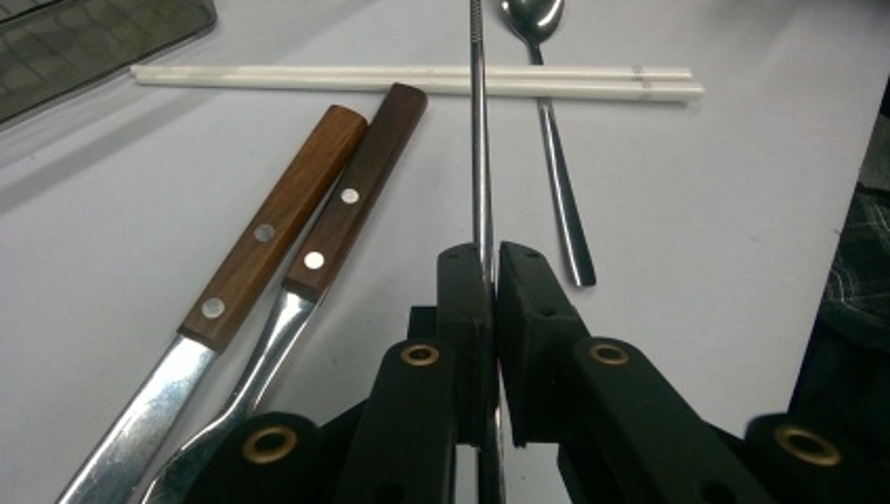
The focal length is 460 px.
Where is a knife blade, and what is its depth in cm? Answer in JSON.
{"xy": [110, 475], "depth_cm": 11.1}
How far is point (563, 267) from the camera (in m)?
0.168
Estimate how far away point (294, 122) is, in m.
0.180
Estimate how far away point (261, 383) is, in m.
0.131
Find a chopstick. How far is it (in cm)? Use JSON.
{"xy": [580, 82], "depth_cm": 21.1}
